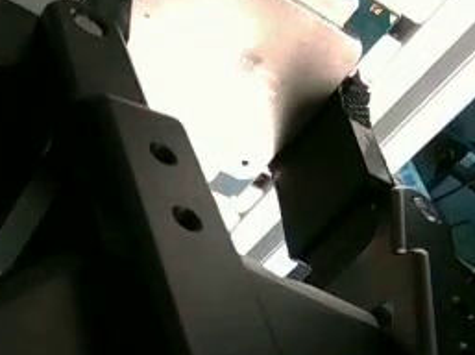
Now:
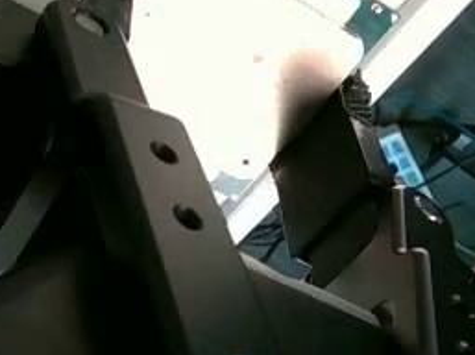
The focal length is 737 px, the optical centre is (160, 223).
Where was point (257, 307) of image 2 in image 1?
on the gripper
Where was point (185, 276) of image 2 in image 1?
on the gripper
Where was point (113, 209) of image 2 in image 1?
on the gripper
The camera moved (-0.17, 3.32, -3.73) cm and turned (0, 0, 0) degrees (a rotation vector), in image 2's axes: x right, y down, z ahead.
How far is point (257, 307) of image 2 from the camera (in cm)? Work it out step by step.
In image 1: it moves with the camera, so can't triangulate
Depth ≈ 8.1 cm
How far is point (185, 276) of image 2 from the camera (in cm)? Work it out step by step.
In image 1: it moves with the camera, so can't triangulate
Depth ≈ 7.8 cm
